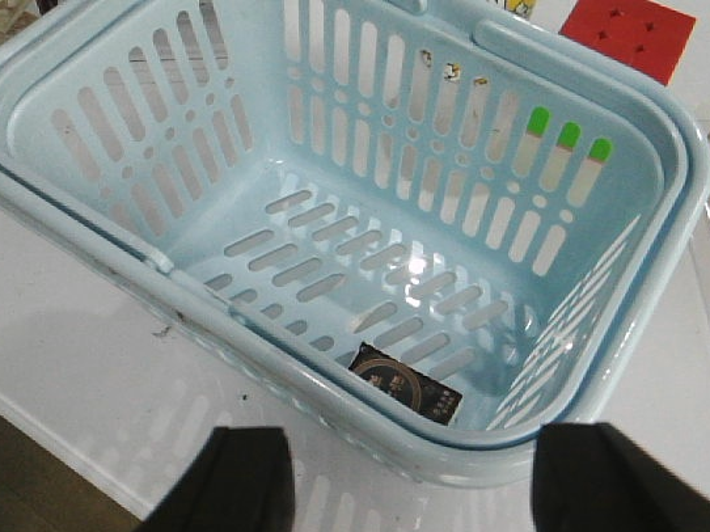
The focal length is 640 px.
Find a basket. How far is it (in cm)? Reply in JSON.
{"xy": [438, 184], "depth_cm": 44.6}
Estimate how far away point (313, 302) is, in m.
0.457
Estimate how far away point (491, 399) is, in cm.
43.2
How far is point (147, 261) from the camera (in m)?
0.264
